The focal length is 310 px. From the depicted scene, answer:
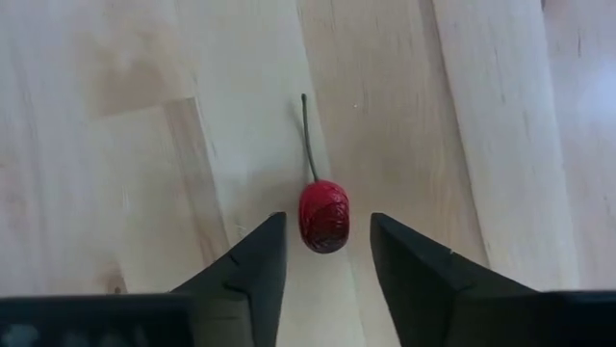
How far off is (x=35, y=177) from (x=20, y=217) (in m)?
0.017

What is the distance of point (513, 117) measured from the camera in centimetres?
11.7

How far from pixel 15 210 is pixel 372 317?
144 millimetres

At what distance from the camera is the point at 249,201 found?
4.70 inches

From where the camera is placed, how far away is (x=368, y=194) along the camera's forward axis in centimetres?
11.9

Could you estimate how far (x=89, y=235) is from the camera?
0.394ft

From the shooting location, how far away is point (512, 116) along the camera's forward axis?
11.7 cm

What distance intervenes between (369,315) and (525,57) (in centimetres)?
11.4

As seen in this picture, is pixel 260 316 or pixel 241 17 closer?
pixel 260 316

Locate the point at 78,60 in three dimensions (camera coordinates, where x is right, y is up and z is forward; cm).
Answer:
(-8.4, 4.1, 11.5)

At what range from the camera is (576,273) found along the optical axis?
121 millimetres

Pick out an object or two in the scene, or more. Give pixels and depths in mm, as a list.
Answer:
- small red cherry (323, 217): 107 mm

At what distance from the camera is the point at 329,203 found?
107mm

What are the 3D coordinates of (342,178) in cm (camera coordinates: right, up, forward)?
(1.3, -0.3, 11.9)

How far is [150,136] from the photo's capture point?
117mm

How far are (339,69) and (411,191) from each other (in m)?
0.053
